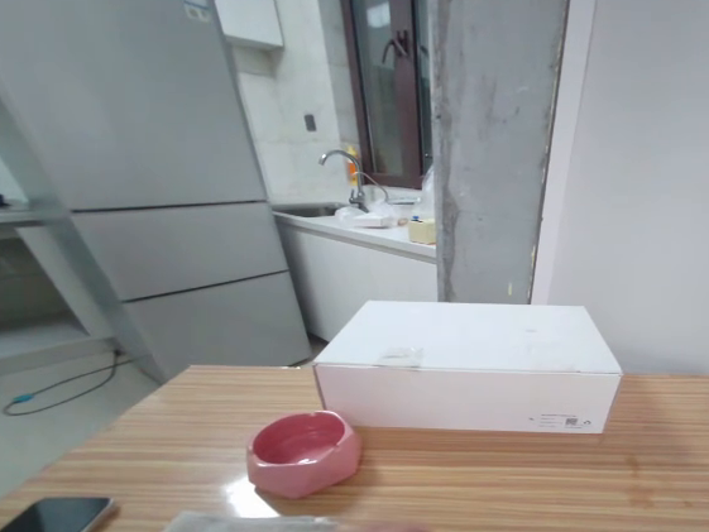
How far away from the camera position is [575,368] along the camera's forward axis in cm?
37.1

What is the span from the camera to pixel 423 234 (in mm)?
1146

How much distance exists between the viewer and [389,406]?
44.5 centimetres

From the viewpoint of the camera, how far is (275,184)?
298.4 centimetres

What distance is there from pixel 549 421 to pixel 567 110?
0.622 m

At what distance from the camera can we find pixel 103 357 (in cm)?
238.9

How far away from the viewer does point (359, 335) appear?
519mm

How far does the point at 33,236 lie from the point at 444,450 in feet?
6.490

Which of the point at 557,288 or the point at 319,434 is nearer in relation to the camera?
the point at 319,434

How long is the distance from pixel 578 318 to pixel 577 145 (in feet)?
1.242

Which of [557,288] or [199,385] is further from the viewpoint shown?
[557,288]

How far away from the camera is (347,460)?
390 millimetres

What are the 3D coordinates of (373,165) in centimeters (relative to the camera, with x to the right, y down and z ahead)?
(12.6, -67.4, 229.2)

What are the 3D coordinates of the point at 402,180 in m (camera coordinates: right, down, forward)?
(0.258, -0.567, 2.176)

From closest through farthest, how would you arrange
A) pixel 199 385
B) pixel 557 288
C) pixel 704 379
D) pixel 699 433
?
pixel 699 433 → pixel 704 379 → pixel 199 385 → pixel 557 288

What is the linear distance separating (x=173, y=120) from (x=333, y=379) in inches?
51.11

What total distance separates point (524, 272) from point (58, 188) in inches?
50.37

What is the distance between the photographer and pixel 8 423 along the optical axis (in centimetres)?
200.1

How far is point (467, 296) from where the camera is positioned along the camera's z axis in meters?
0.859

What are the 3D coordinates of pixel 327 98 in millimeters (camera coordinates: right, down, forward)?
(-81, -1008, 2225)

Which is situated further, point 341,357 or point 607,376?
point 341,357

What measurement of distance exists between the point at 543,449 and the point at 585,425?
0.217 feet

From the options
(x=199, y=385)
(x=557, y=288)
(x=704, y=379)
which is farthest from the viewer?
(x=557, y=288)
